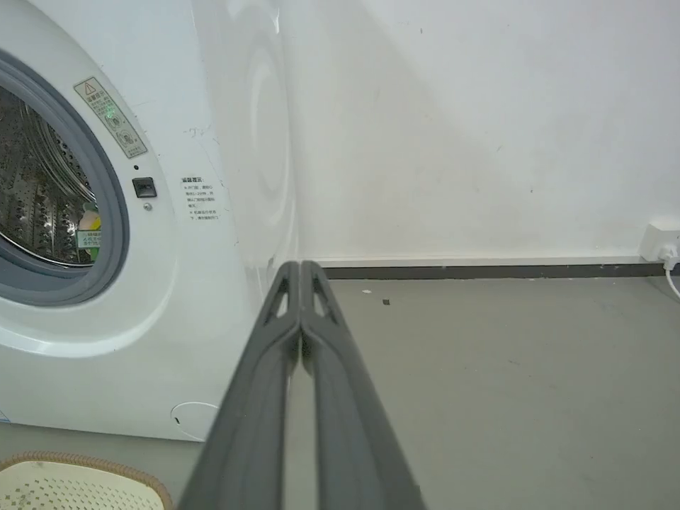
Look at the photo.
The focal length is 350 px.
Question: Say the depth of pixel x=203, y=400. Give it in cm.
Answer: 50.9 cm, roughly.

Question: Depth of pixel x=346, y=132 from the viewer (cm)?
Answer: Maybe 80.7 cm.

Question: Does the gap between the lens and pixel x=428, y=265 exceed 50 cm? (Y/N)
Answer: Y

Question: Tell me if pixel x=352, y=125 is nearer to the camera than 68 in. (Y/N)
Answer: Y

